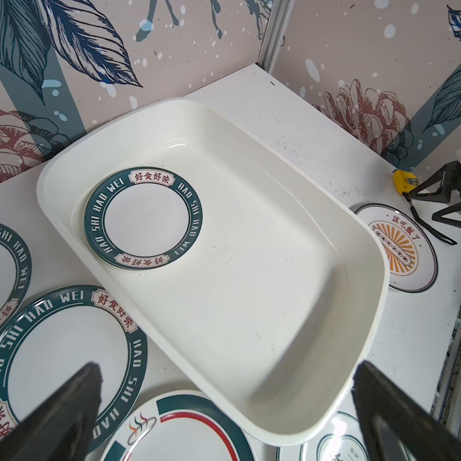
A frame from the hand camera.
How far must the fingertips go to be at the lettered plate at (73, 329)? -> about 0.320 meters
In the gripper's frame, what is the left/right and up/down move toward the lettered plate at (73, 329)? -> left by 0.198 meters, down by 0.176 meters
